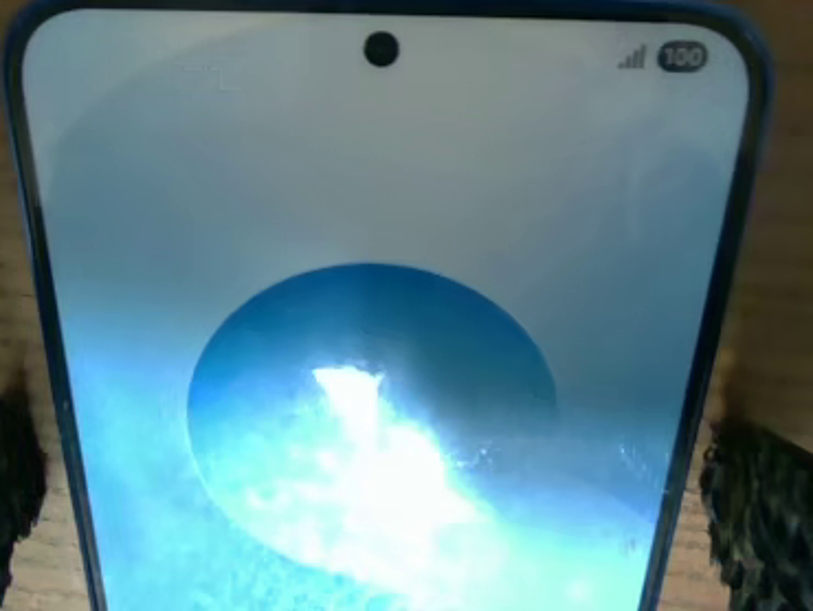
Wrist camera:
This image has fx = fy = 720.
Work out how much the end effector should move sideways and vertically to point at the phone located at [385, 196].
Right: 0.00 meters, up: 0.04 meters
